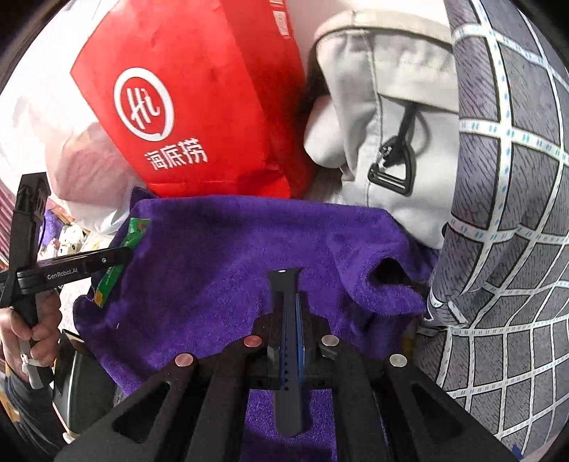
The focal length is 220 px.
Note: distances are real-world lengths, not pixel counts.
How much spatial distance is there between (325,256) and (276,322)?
10.0 cm

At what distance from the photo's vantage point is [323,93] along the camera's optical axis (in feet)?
0.531

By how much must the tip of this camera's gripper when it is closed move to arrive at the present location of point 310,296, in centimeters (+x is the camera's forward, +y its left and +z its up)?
(3.7, -1.6, -0.6)

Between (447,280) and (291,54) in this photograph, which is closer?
(447,280)

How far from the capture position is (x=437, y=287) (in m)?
0.095

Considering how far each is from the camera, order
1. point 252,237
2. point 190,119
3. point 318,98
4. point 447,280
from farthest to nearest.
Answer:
1. point 252,237
2. point 318,98
3. point 190,119
4. point 447,280

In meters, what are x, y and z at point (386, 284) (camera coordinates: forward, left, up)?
(0.115, -0.055, -0.024)

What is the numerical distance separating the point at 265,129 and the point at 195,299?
16.0 cm

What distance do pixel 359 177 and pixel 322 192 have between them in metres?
0.076

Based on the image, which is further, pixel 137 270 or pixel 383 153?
pixel 137 270

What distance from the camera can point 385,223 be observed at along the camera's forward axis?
14.5cm

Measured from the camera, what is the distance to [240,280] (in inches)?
7.44

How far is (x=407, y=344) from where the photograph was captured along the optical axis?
12.5 centimetres

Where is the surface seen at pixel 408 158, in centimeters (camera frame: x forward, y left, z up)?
(12.0, -7.7, 5.4)

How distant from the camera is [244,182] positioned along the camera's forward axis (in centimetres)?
19.6

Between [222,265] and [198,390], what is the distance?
5.96 inches

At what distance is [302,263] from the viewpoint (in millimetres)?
183

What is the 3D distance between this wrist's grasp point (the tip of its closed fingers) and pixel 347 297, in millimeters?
50

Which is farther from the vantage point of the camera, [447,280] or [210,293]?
[210,293]

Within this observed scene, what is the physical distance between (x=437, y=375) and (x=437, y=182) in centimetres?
11.8

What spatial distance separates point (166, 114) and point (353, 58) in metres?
0.153

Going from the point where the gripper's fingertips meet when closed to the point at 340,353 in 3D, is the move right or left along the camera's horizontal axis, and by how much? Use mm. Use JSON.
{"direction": "right", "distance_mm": 17}

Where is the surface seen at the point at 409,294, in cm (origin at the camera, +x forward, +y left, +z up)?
(10.8, -6.8, -3.0)

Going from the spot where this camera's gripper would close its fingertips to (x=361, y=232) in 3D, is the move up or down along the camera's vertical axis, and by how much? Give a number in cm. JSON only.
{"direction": "up", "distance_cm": 4.3}

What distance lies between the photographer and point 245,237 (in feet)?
0.696

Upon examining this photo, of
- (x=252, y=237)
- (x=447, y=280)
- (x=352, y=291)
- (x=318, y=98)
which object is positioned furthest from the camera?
(x=252, y=237)

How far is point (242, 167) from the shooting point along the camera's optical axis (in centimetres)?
18.0
